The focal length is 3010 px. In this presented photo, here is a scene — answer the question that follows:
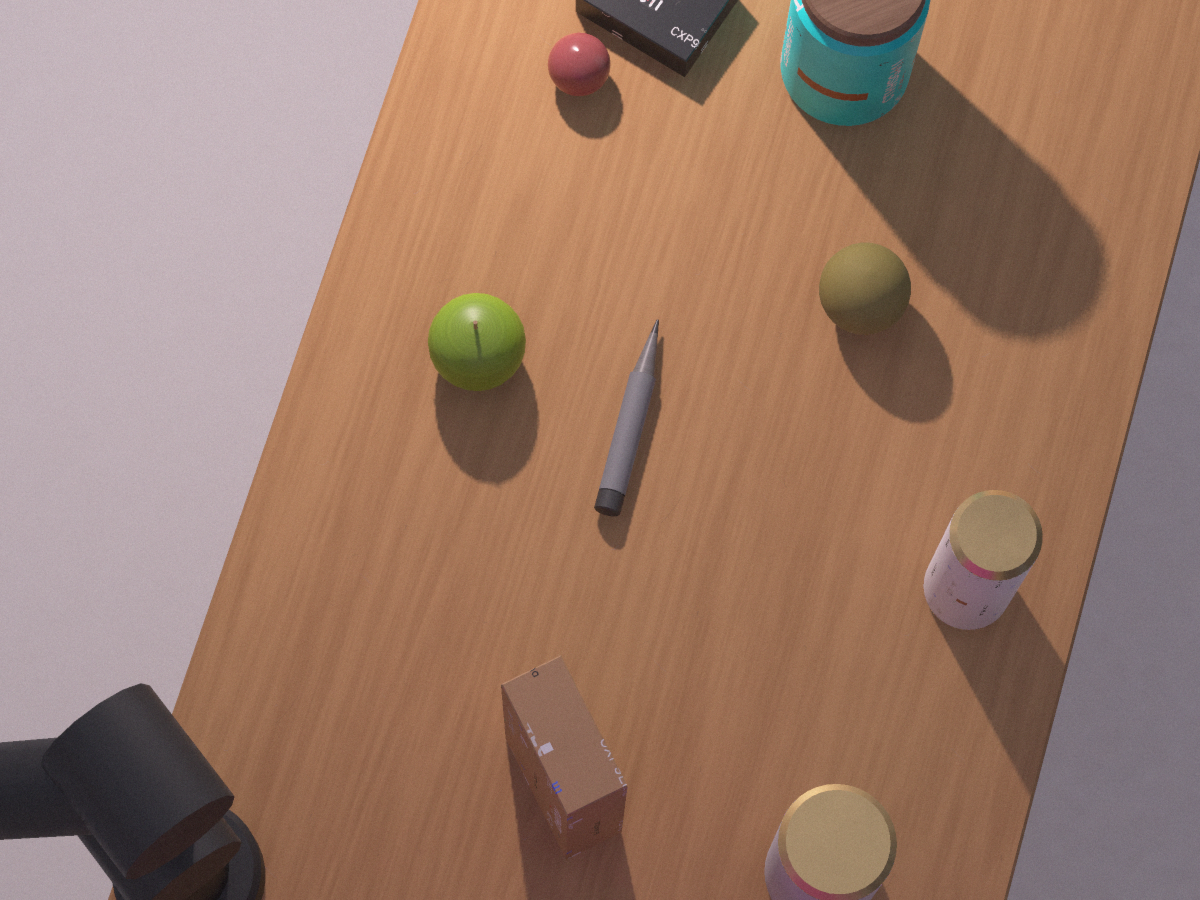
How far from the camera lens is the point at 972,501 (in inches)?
67.31

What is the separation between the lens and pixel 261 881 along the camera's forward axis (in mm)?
1753

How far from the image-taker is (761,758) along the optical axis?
180.2 centimetres

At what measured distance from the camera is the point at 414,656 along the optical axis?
1816 mm

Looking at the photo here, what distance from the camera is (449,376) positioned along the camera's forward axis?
72.08 inches

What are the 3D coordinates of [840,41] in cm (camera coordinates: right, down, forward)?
(14.4, -24.4, 180.1)

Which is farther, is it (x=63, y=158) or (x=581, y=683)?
(x=63, y=158)

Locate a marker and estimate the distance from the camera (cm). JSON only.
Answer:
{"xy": [628, 430], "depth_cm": 184.1}

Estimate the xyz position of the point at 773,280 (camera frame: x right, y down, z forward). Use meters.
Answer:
(0.109, -0.106, 1.887)

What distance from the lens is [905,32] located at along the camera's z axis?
70.98 inches

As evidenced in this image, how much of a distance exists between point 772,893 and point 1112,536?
89.6 centimetres

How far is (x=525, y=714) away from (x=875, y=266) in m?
0.38

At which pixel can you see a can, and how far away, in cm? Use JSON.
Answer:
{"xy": [982, 559], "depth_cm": 170.0}

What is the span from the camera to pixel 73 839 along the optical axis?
8.149ft

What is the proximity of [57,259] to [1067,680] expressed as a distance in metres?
0.94

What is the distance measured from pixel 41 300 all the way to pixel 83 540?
22.0 centimetres

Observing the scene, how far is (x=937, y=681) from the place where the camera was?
5.960 ft

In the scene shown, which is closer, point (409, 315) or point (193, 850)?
point (193, 850)

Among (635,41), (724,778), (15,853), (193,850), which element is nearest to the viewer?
(193,850)
